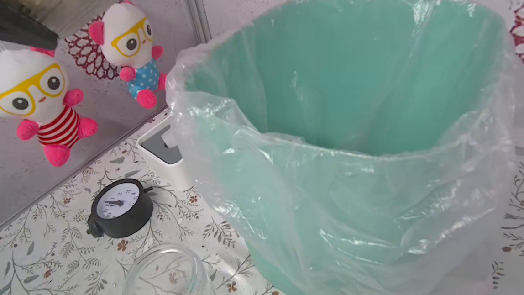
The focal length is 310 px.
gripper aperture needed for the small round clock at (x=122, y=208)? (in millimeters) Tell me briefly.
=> Side to side, the width of the small round clock at (x=122, y=208) is about 97 mm.
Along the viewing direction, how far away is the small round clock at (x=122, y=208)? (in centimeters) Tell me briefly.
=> From the viewpoint of this photo, the small round clock at (x=122, y=208) is 48.8 cm away.
